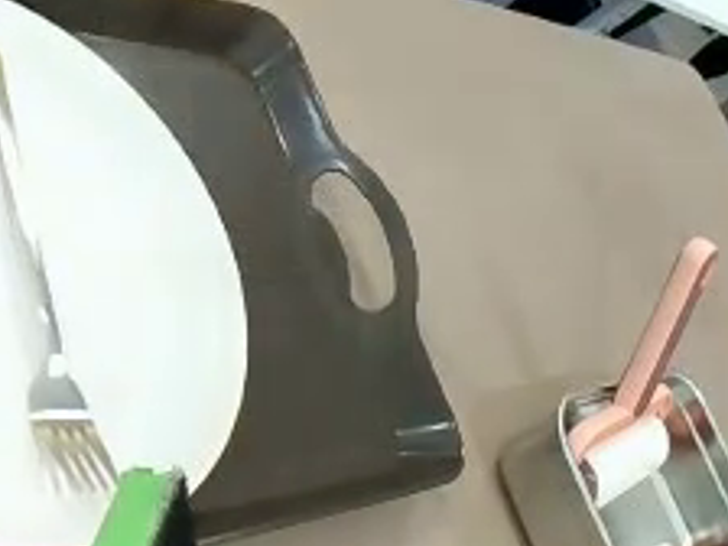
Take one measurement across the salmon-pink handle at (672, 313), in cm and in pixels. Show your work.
Real size ≈ 11.0 cm
Opposite edges: (624, 415), (707, 242)
Apparent size = √((707 − 624)² + (415 − 242)²) = 192 px
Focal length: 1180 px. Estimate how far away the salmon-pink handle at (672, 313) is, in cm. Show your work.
Depth = focal length × real size ÷ apparent size = 1180 × 11.0 ÷ 192 = 67.6 cm
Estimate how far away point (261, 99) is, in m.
0.655
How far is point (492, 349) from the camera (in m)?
0.700
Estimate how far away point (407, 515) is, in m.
0.568
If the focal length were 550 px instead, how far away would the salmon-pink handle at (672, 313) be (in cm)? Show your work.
Depth = focal length × real size ÷ apparent size = 550 × 11.0 ÷ 192 = 31.5 cm
